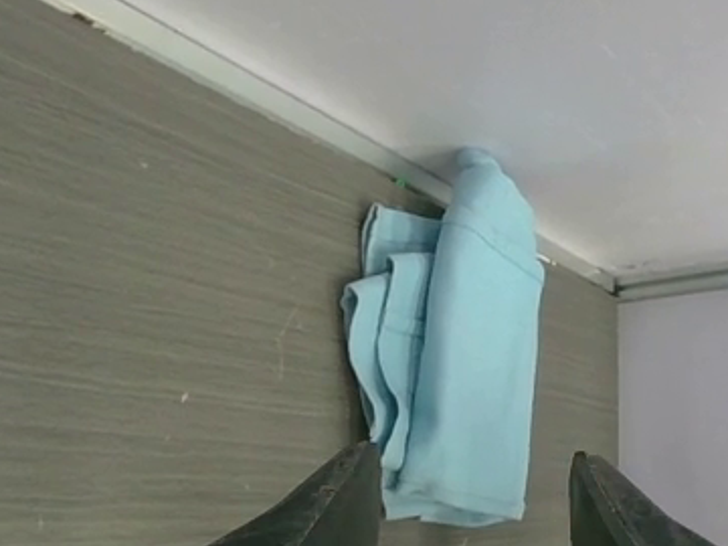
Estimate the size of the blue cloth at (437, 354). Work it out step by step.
Physical size ~ 26.2 cm
Edges: (424, 518), (449, 207)
Size in the image = sqrt((449 - 424)**2 + (518 - 207)**2) = 312 px
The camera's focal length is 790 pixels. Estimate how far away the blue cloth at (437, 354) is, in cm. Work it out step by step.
Depth = focal length * physical size / size in the image = 790 * 26.2 / 312 = 66.3 cm
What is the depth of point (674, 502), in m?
1.027
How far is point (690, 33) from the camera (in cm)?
53.3
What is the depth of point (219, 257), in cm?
53.0
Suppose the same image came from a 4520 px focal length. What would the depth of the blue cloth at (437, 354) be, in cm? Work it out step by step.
Depth = focal length * physical size / size in the image = 4520 * 26.2 / 312 = 379.6 cm
